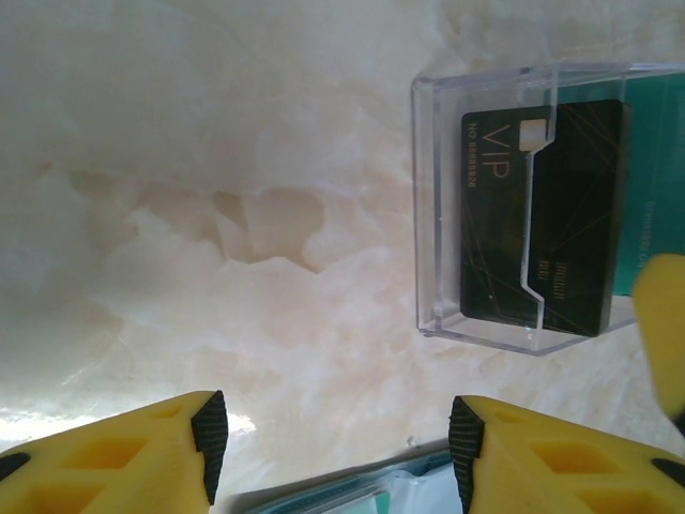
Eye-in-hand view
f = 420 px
| range to the dark card seen at [579, 170] from gripper tips | 121 mm. |
